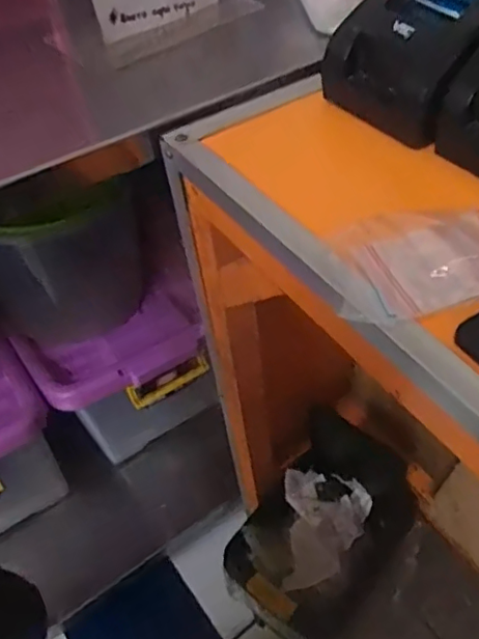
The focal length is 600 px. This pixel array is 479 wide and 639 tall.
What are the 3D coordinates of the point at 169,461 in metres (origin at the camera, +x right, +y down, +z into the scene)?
(-0.129, 0.274, 1.177)

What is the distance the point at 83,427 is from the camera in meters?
1.056

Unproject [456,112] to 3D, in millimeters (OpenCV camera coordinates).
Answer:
(167, -158, 450)

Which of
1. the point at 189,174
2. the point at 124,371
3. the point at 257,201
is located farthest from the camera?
the point at 124,371

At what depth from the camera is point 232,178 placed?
0.473 m

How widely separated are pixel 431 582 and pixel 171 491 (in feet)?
1.656

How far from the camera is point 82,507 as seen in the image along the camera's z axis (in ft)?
3.706

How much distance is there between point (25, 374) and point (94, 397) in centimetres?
10.8

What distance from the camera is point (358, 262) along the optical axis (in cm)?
40.2

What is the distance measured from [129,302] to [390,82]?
80.1 cm

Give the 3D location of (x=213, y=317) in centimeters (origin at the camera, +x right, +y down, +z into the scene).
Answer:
(-2.5, 0.0, 63.8)

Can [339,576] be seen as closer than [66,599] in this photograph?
Yes

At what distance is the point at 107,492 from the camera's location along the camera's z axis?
1.147 metres

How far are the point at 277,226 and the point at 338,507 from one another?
53.0cm

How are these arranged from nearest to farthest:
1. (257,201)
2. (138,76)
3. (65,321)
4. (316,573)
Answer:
(257,201) < (138,76) < (316,573) < (65,321)

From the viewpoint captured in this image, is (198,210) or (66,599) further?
(66,599)

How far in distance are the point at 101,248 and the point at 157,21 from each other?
1.486ft

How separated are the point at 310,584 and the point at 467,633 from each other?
0.405 metres

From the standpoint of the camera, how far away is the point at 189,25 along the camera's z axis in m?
0.674

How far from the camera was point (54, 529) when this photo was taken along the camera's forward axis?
110.2 centimetres

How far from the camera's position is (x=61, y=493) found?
1.082 m

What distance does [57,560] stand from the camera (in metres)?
1.067
